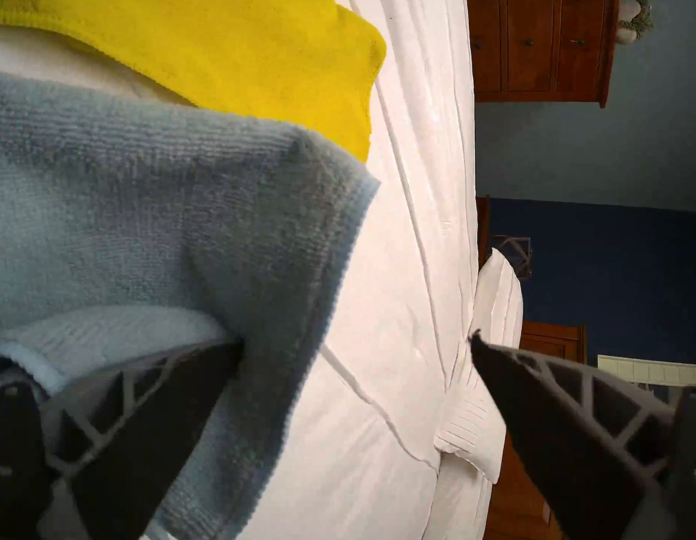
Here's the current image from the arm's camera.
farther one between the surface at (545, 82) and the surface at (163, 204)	surface at (545, 82)
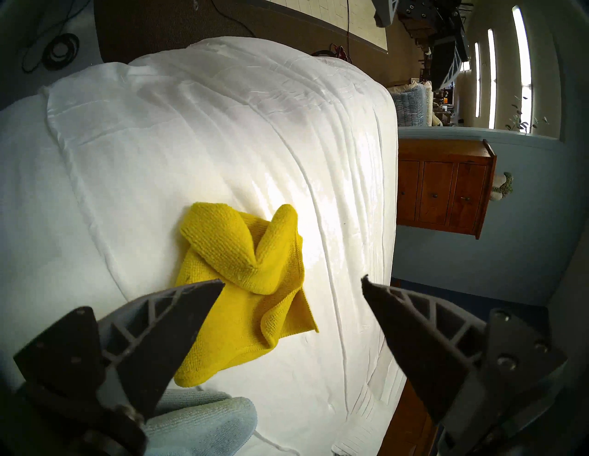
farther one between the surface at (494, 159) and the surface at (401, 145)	surface at (401, 145)
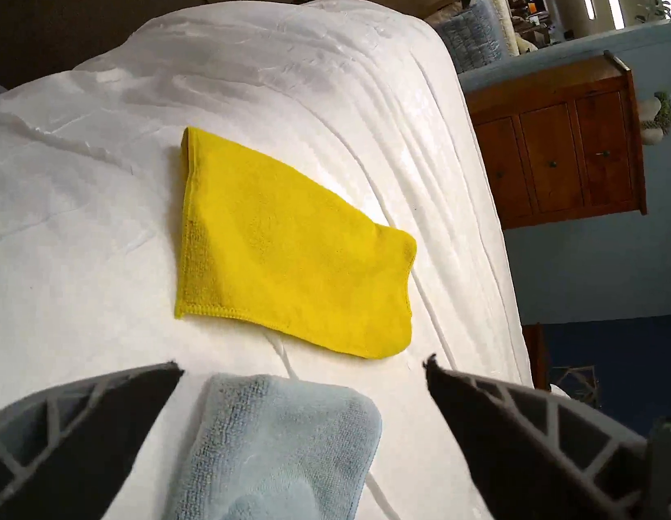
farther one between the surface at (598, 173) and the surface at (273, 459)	surface at (598, 173)
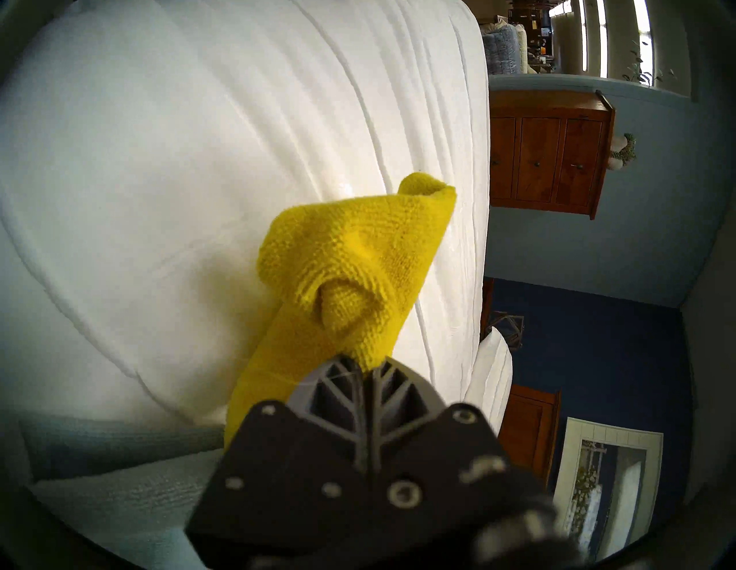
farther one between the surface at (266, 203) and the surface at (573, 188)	surface at (573, 188)
